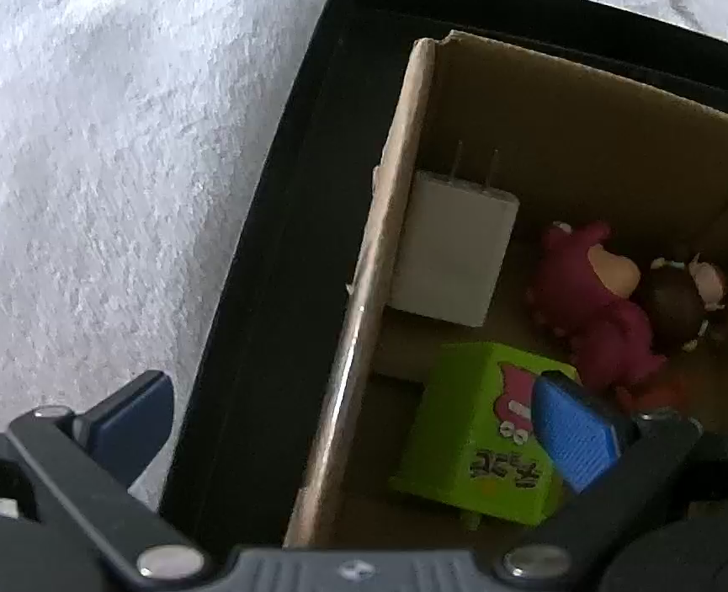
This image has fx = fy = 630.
Out of the spot at pixel (724, 402) and the spot at pixel (130, 193), the one further from the camera is the spot at pixel (130, 193).
The spot at pixel (50, 381) is at a depth of eight inches.
Along the camera's viewing axis, the spot at pixel (694, 460) is three inches out.
